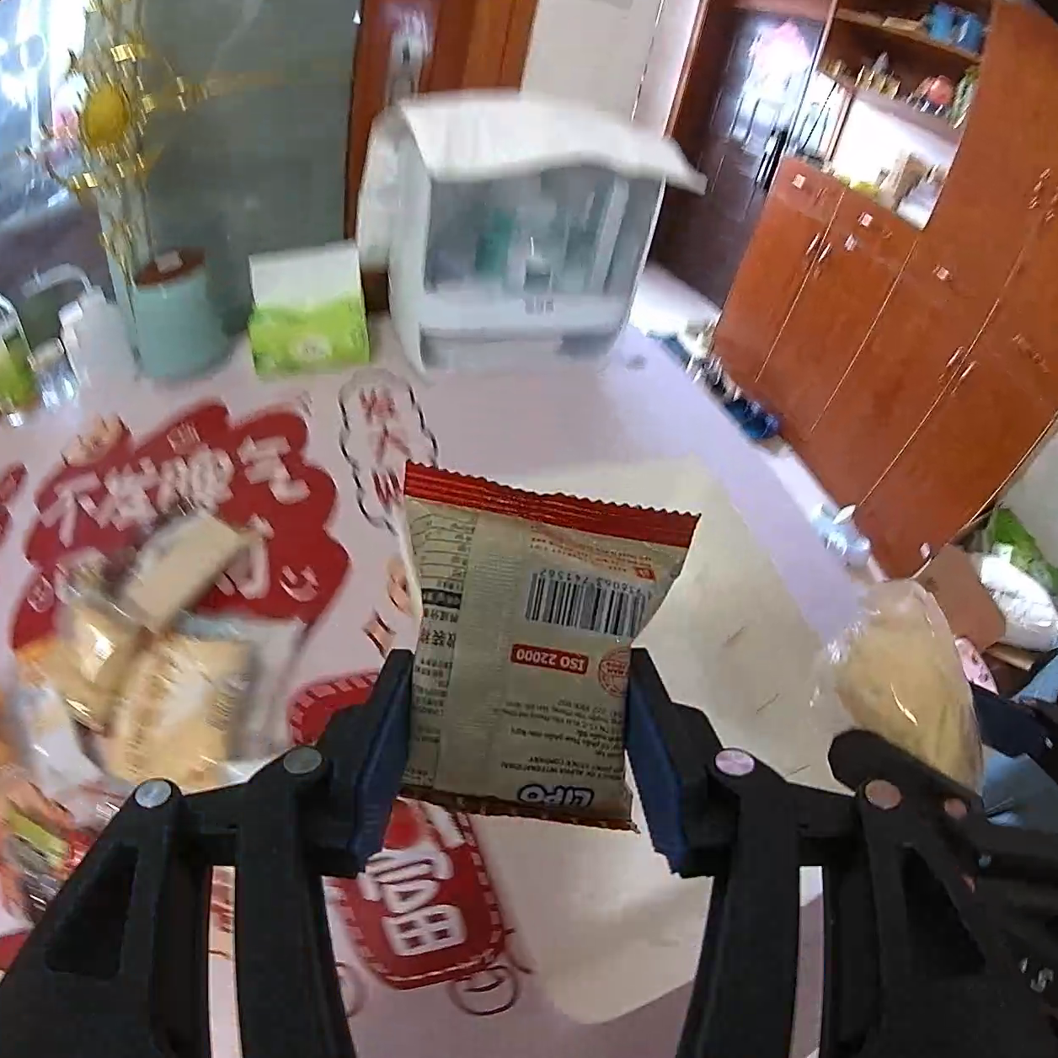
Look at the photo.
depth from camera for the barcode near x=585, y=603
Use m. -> around 0.11 m
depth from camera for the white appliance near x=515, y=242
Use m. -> around 0.44 m
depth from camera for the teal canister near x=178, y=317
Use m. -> around 0.43 m
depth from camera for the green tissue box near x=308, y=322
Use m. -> around 0.48 m
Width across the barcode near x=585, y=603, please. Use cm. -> around 1 cm
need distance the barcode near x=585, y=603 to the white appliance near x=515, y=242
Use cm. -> around 45 cm
